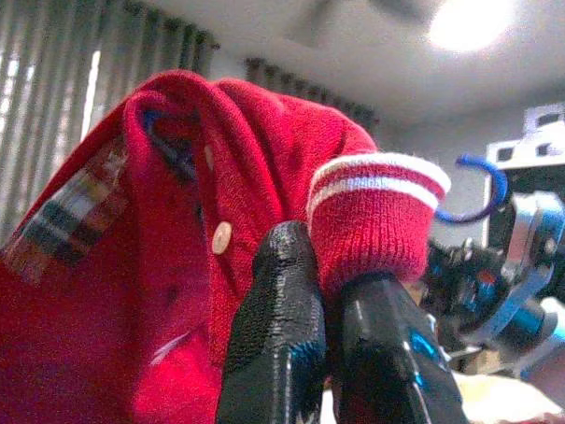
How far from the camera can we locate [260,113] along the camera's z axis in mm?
125

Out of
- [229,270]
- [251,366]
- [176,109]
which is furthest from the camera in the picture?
[176,109]

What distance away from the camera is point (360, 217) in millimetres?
70

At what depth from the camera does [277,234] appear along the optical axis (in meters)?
0.074

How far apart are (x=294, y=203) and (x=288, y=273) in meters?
0.039

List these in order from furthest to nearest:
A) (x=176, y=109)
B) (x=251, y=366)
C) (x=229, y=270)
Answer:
(x=176, y=109) → (x=229, y=270) → (x=251, y=366)

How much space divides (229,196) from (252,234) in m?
0.015

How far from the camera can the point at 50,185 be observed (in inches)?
7.13

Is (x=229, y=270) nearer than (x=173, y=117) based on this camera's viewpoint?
Yes

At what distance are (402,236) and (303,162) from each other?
47 mm

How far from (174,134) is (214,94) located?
34mm

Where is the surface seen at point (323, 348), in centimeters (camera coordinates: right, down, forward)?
(0.6, 2.2, 6.1)

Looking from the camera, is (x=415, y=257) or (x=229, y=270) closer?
(x=415, y=257)

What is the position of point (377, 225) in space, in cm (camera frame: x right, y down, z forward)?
(1.7, 0.2, 6.8)

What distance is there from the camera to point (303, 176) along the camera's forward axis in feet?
0.342

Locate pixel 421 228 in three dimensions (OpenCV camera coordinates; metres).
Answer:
(0.026, 0.003, 0.072)

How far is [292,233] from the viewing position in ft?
0.242

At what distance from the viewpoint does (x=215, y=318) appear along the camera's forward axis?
0.103 m

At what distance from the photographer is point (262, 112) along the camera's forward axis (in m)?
0.125

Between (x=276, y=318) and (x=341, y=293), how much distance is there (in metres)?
0.013

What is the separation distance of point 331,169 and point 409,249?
21mm

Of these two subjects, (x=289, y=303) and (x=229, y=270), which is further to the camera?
(x=229, y=270)

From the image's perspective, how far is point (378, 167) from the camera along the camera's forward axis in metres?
0.073
